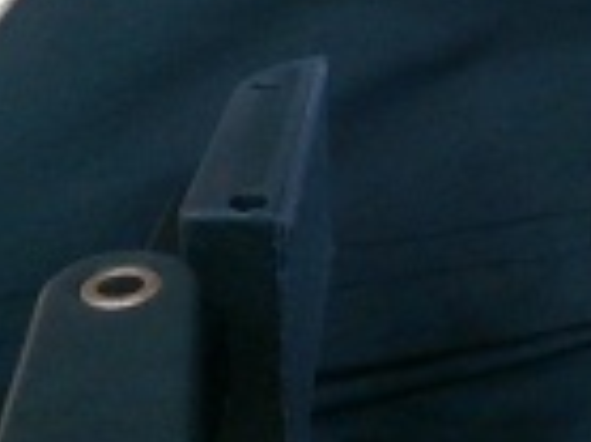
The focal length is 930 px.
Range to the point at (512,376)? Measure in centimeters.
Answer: Around 13.6 cm
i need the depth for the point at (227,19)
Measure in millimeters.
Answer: Around 165 mm
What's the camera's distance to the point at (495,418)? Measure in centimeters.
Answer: Around 13.4 cm
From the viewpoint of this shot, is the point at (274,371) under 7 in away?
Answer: Yes
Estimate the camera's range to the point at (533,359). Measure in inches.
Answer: Around 5.4 in
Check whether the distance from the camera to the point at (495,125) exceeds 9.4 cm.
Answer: Yes
